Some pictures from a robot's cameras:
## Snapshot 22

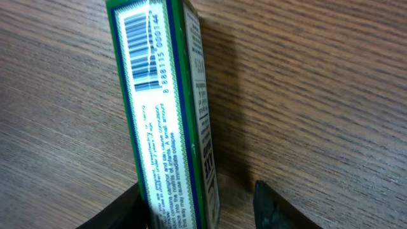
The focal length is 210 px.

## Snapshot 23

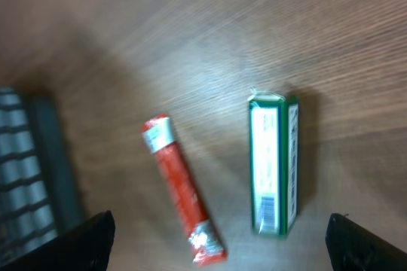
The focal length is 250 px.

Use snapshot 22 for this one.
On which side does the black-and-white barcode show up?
left
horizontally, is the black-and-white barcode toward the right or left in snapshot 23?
right
